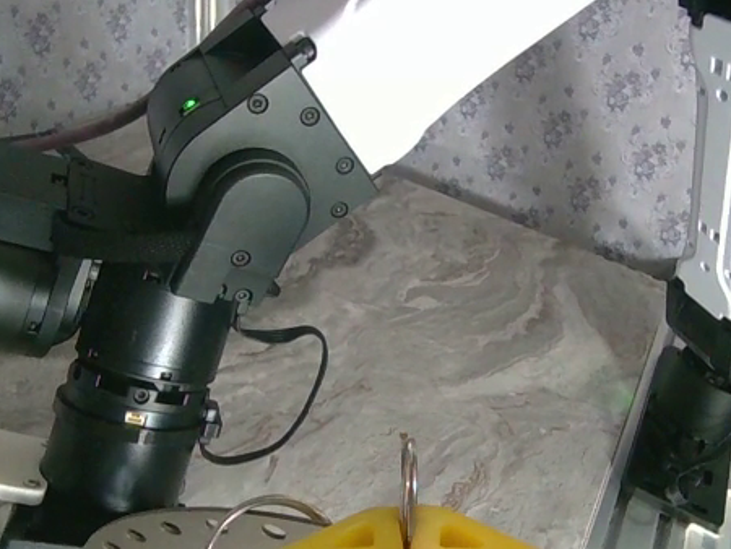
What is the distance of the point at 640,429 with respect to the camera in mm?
483

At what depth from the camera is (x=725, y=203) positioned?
34.6cm

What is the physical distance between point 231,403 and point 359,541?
39.0 centimetres

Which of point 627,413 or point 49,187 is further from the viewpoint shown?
point 627,413

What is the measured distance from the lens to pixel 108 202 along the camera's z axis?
0.749ft

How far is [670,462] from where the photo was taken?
44.5 cm

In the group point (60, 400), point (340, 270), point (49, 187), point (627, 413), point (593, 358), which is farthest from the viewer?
point (340, 270)

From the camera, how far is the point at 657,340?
600 millimetres

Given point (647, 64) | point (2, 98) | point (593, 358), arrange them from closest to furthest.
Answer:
point (593, 358) → point (647, 64) → point (2, 98)

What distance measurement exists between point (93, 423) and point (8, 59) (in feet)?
2.153

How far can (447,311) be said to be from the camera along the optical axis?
58.7cm

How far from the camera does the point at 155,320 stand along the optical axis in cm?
23.2

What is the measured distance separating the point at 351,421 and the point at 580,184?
0.482 meters

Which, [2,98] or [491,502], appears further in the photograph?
[2,98]

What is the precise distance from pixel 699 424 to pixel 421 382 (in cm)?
21.0

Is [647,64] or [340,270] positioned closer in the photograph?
[340,270]

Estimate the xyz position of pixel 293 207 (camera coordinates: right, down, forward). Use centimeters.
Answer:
(-2.3, -2.1, 20.8)

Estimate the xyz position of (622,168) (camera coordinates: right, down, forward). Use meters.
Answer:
(0.307, -0.126, 0.750)

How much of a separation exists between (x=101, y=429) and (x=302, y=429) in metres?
0.220

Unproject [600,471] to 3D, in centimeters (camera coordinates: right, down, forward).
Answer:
(17.0, 14.3, 44.8)

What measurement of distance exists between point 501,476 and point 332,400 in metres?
0.133

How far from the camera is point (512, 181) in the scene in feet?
2.728

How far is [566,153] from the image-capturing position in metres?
0.779
